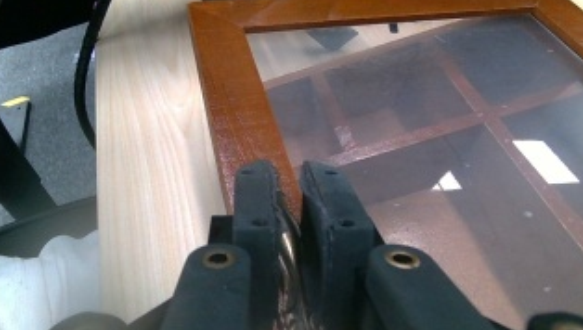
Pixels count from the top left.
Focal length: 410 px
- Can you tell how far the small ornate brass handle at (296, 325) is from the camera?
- Roughly 9.3 cm
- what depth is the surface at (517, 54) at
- Roughly 23.4 cm
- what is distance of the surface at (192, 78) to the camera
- Roughly 32.3 cm
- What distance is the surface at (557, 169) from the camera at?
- Roughly 19.2 cm
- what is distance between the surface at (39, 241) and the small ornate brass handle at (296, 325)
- Roughly 43.6 cm
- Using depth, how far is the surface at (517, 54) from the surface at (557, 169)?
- Roughly 7.6 cm
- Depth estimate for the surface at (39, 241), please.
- Roughly 42.2 cm
